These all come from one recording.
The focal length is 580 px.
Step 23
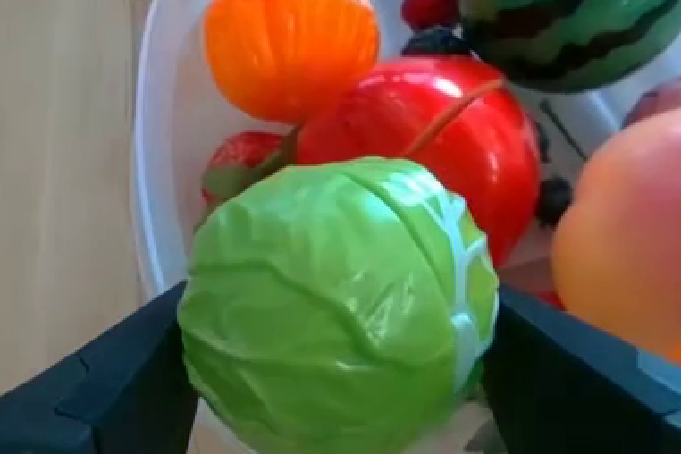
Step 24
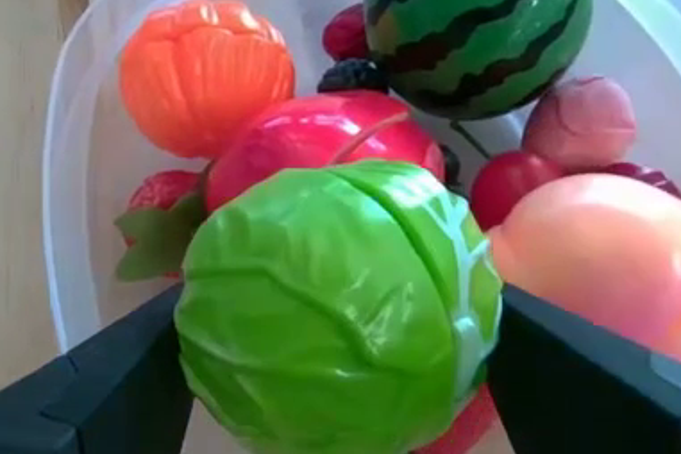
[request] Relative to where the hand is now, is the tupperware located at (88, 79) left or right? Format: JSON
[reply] {"answer": "left"}
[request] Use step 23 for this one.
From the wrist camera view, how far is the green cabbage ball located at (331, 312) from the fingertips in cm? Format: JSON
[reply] {"answer_cm": 3.6}
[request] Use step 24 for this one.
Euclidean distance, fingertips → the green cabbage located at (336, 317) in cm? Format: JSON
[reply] {"answer_cm": 3.7}
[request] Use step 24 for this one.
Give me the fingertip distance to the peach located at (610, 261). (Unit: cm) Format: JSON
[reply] {"answer_cm": 5.1}
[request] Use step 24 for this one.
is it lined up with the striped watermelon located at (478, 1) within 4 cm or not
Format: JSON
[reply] {"answer": false}
